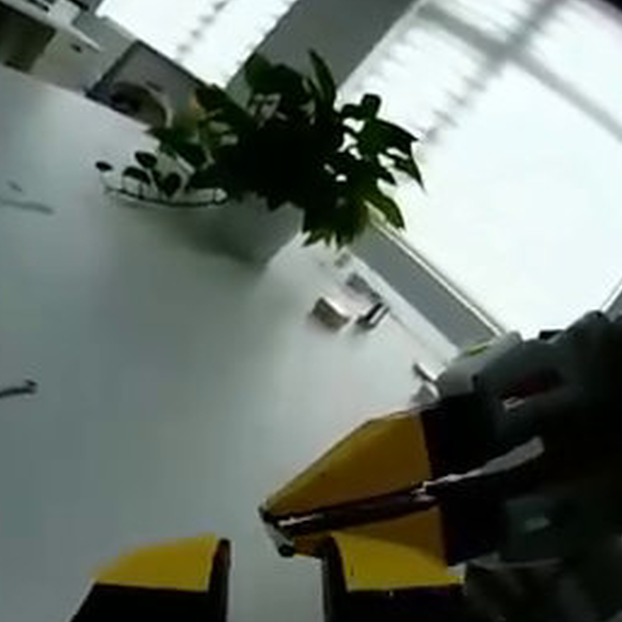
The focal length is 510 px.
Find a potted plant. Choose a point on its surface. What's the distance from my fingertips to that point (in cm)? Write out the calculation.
Where the fingertips would meet: at (282, 556), depth ≈ 11.6 cm
Potted plant: at (286, 165), depth ≈ 80.1 cm
Ahead = object depth − fingertip depth = 80.1 − 11.6 = 68.5 cm
Right of the fingertips ≈ 2.6 cm
Down from the fingertips ≈ -30.0 cm
Straight-line distance = √(ahead² + right² + down²) = √(68.5² + 2.6² + (-30.0)²) = 74.8 cm
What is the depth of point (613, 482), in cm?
14.1
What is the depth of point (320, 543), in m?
0.128
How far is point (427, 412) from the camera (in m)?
0.138
